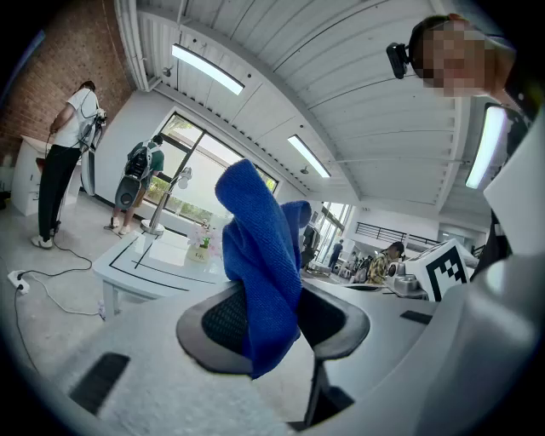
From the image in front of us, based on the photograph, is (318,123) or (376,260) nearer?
(376,260)

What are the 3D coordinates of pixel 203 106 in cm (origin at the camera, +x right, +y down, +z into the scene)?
(-160.8, -256.2, 221.1)

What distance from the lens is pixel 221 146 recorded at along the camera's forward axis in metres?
3.060

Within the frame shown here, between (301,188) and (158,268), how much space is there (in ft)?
14.371

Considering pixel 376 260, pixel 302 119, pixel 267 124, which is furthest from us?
pixel 267 124

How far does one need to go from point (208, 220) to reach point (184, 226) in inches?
26.06

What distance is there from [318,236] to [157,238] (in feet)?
16.123

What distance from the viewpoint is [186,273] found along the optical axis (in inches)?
17.43

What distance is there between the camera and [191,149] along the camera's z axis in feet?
8.580

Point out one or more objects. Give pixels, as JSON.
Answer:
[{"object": "cloth", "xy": [259, 255]}]

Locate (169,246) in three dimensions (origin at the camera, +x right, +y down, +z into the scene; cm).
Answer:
(-54.3, 16.1, 56.5)

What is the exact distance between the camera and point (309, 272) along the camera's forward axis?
148.66 inches

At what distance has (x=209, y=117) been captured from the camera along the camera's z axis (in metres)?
2.378

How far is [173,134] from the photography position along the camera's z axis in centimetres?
230.9

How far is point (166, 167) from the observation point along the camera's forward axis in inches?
94.16

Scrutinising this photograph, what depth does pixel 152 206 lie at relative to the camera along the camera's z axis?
221.2 centimetres

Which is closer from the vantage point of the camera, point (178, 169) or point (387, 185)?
point (387, 185)

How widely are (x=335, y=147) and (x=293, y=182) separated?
208.5 cm
